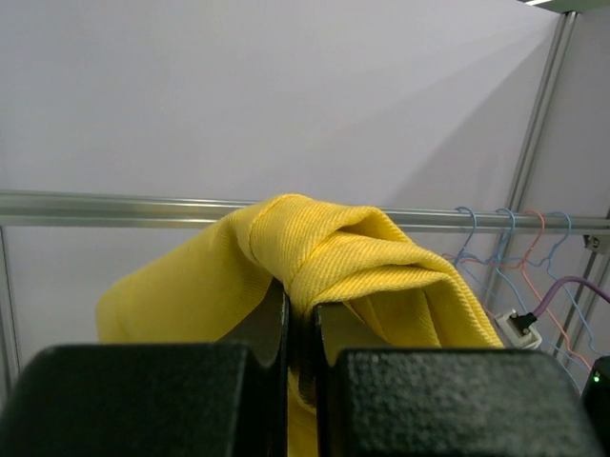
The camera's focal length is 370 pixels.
Identify whichever of point (x=12, y=302) and point (x=187, y=399) lies farther from the camera.
A. point (x=12, y=302)
B. point (x=187, y=399)
-> A
Identify whichever of point (x=109, y=19) and point (x=587, y=299) lies farther from the camera.
A. point (x=587, y=299)
B. point (x=109, y=19)
-> A
Identify whichever of point (x=404, y=371) and point (x=113, y=41) lies farther from the camera.
A. point (x=113, y=41)
B. point (x=404, y=371)
-> A
How far is point (x=239, y=24) from me, looking through this camera?
A. 0.658 m
B. 1.284 m
-> A
So how far is point (x=404, y=371) from point (x=187, y=399)?
-> 0.019 m
